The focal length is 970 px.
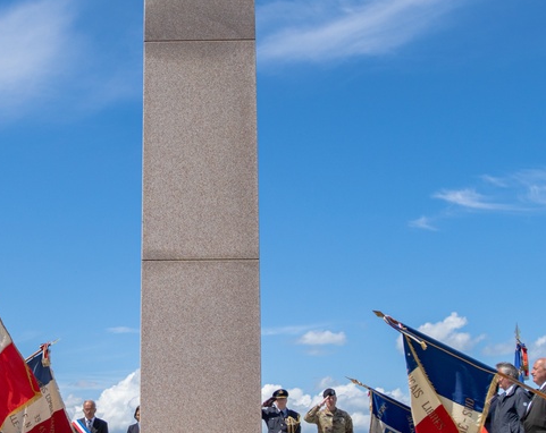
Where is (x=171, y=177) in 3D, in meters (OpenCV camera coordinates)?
(-1.14, -0.44, 10.87)

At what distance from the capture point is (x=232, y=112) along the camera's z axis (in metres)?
11.1

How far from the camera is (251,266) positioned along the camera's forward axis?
10.7 meters

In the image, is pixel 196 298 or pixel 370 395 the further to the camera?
pixel 370 395

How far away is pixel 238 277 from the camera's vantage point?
10.6 m

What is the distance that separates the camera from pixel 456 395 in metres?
11.2

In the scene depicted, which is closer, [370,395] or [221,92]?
[221,92]

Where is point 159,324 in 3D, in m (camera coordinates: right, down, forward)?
(-1.24, 1.18, 10.46)

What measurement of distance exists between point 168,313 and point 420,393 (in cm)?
307

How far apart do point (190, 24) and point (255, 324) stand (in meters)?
3.59

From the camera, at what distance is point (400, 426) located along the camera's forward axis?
44.8 feet

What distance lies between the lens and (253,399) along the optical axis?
34.1 feet

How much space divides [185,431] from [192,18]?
472 centimetres

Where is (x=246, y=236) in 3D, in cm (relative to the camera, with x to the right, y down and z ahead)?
(-29, 22, 1074)

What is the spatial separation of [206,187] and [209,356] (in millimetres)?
1887

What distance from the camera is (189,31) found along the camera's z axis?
37.1 feet

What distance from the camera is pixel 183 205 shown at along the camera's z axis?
1080 cm

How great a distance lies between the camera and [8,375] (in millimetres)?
9907

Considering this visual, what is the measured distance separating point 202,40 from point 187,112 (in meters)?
0.91

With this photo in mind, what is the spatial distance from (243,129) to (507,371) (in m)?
3.94
